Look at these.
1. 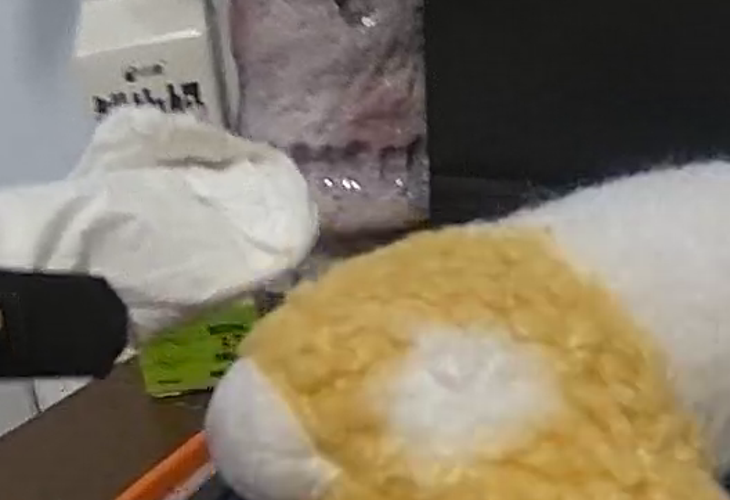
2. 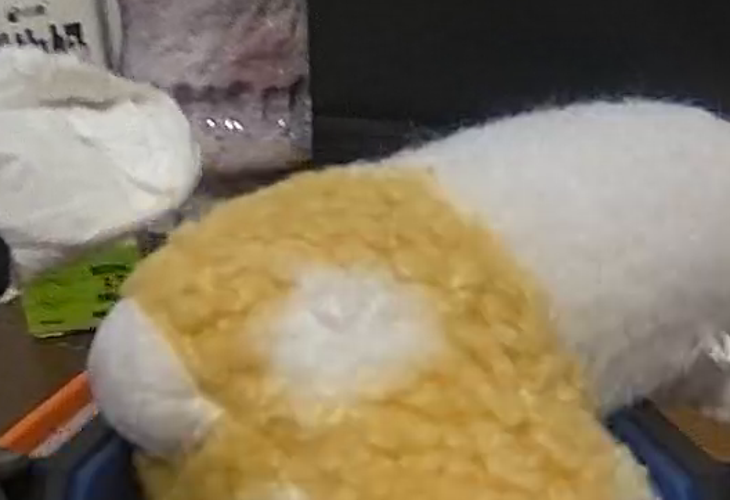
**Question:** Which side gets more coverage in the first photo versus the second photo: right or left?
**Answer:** Left

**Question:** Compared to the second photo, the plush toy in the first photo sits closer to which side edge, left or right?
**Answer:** Right

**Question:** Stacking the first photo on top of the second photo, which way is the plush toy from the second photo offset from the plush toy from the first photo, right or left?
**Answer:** Left

